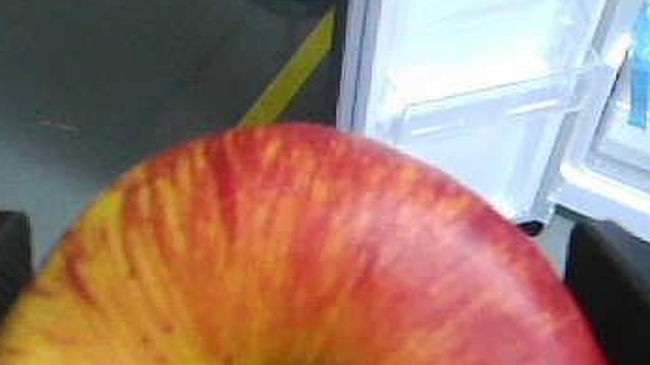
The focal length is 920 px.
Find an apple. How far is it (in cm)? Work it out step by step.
Pixel: (288, 330)
Endpoints: (0, 328), (587, 328)
Apparent size = 587 - 0 = 587 px
True size ≈ 5.8 cm
Distance = focal length · true size / apparent size = 920 · 5.8 / 587 = 9.1 cm
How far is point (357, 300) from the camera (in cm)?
8.9
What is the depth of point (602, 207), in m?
1.500
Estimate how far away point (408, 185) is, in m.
0.096
